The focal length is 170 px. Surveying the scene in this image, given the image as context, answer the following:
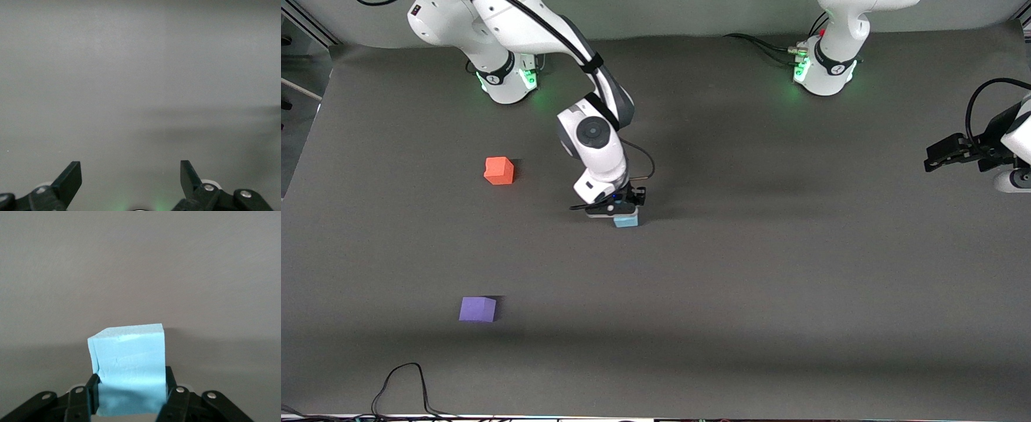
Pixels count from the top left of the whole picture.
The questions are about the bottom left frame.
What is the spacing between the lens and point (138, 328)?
6.56 inches

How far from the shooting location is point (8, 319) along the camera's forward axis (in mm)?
219

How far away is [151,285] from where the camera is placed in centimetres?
21.1

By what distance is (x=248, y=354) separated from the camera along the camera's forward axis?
214mm

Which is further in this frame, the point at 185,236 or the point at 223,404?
the point at 185,236

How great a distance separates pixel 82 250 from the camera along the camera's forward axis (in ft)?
0.69

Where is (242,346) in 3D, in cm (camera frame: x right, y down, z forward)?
(12.8, 3.7, 21.3)

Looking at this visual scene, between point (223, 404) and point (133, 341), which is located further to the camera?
point (133, 341)

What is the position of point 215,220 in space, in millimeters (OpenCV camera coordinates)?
(89, -117, 203)

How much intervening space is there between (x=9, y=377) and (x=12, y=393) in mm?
23

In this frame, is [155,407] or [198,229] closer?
[155,407]

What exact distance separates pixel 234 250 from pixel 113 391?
0.678ft

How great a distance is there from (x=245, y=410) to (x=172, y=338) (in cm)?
13.6

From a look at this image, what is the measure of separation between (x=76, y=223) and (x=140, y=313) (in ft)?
0.44

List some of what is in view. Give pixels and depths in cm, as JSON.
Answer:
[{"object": "blue cube", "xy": [129, 365], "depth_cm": 12.5}]

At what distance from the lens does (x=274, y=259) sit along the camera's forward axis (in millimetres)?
204

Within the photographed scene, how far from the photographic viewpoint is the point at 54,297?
21.6 centimetres

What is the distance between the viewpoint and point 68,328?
0.715 ft
